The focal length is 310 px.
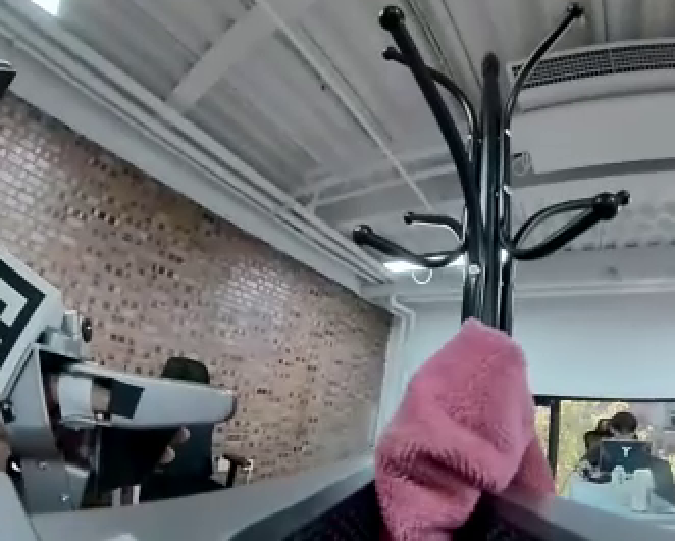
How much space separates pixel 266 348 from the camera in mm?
2895

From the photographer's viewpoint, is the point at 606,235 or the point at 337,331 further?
the point at 337,331

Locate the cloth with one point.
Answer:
[441,486]

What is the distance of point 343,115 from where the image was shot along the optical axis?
2168 millimetres

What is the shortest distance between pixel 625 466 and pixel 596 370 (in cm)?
174.4

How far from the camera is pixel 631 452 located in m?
1.152

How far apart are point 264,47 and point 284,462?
338.7cm

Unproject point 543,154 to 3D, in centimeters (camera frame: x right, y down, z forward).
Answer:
(116.4, -73.2, 151.4)

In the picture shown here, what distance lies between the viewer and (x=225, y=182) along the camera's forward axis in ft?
8.047

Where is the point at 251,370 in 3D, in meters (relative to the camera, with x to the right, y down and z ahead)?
(-0.795, 0.875, 2.750)

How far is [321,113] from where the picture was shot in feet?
7.235

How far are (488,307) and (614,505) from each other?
5.186 feet

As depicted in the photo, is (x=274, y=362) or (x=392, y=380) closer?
(x=274, y=362)

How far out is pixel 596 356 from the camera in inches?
100.24

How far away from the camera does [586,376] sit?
254.6 cm

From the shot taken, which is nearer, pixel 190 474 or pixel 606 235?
pixel 190 474

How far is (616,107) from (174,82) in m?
2.716

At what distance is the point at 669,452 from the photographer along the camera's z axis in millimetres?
1634
